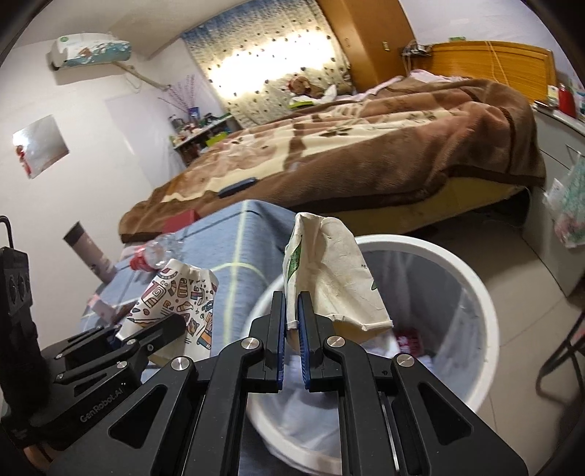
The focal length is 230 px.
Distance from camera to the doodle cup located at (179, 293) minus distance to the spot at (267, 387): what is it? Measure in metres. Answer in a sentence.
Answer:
Relative to the spot at (267, 387), the doodle cup located at (179, 293) is further back by 0.081 m.
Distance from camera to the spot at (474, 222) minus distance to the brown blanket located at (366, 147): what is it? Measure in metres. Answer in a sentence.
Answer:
Relative to the brown blanket located at (366, 147), the spot at (474, 222) is further back by 0.180 m.
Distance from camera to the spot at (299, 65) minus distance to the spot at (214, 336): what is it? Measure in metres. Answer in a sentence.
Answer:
Relative to the spot at (214, 336), the spot at (299, 65) is further back by 1.682 m.
